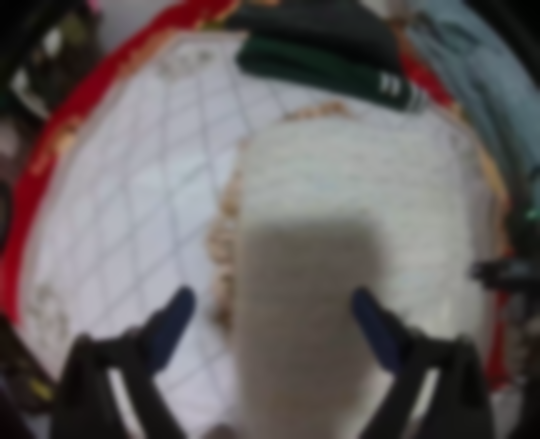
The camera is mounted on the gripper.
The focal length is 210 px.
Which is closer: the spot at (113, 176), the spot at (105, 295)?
spot at (105, 295)
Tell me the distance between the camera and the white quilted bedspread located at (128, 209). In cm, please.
19.2
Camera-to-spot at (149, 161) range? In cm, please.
20.2
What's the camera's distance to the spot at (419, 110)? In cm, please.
25.9
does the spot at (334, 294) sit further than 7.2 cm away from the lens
yes
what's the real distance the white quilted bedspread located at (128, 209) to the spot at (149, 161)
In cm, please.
6.1
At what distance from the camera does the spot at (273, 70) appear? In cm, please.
24.0
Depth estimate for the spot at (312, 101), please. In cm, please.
23.7
